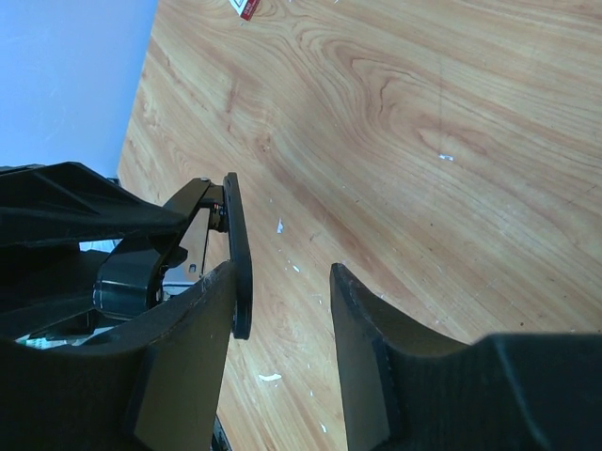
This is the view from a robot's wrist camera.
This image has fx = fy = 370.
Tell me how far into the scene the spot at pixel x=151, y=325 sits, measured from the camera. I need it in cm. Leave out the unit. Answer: 8.3
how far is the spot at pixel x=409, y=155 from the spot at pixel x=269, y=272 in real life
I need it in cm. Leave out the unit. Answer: 16.9
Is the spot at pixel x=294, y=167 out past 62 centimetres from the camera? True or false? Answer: false
